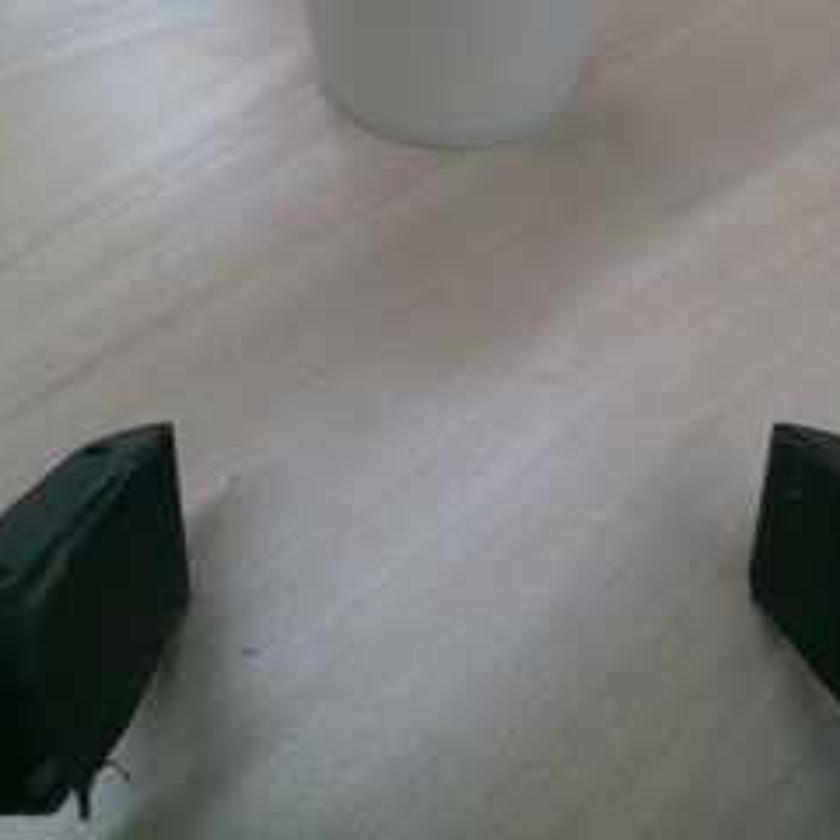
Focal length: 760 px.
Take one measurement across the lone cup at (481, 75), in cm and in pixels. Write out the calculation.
Physical span: about 5.1 cm
Edge pixels: (316, 75), (579, 75)
Span in pixels = 579 - 316 = 263 px
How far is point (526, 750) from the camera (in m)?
0.095
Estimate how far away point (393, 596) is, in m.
0.105
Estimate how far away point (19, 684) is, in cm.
6.1
